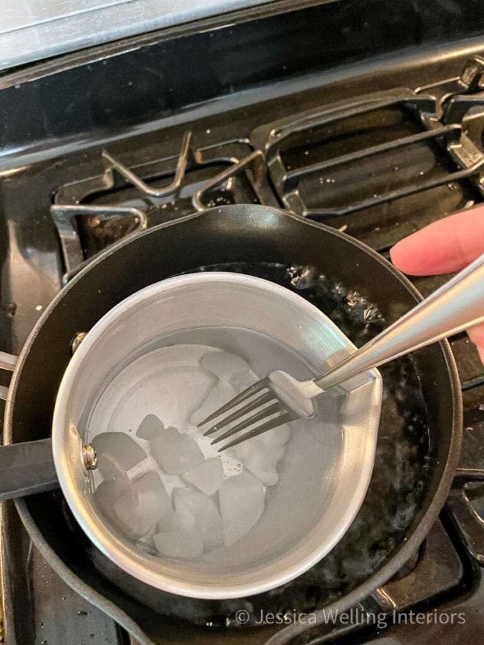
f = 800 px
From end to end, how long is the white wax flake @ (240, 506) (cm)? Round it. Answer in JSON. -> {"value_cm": 4}
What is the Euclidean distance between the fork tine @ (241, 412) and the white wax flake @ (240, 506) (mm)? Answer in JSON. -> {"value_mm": 44}
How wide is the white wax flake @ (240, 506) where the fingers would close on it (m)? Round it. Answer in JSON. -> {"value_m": 0.02}
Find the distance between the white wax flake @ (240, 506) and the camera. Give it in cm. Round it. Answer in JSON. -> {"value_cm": 38}
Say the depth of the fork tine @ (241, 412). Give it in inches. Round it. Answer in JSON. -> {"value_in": 15}
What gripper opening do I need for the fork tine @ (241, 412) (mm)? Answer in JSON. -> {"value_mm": 4}
